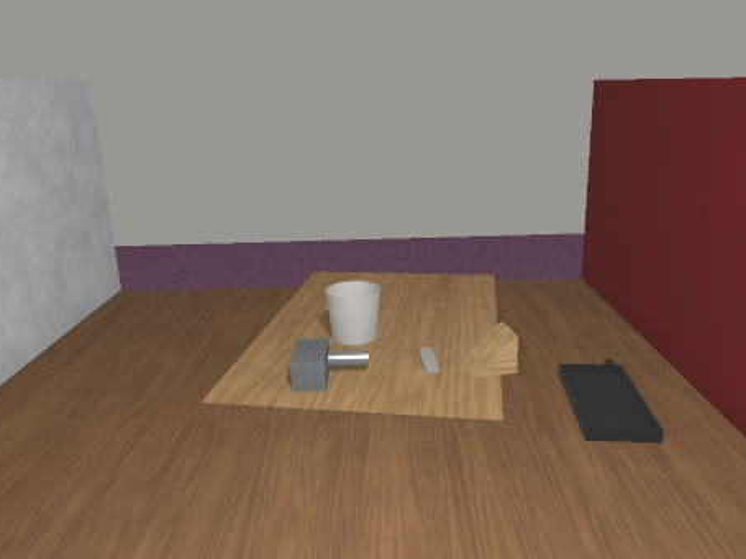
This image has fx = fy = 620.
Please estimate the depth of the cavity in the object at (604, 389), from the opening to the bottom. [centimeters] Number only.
1.4
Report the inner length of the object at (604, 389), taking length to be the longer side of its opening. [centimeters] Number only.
18.1
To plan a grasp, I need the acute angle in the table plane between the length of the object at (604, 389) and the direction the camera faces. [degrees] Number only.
7
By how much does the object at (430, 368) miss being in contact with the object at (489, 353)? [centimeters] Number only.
4.0
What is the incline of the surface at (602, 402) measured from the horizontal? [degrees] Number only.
0
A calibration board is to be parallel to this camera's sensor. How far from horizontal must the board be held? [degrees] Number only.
72
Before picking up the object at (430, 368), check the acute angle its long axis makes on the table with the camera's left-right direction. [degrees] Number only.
86
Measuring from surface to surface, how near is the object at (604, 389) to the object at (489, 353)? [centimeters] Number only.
6.4
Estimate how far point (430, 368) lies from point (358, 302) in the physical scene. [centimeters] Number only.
17.3
